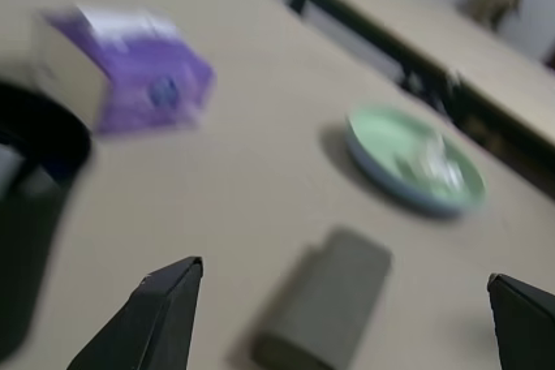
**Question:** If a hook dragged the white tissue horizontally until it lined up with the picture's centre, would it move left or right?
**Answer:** right

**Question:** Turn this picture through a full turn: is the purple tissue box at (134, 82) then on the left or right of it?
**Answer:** left

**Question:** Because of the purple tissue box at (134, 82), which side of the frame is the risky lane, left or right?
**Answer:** left

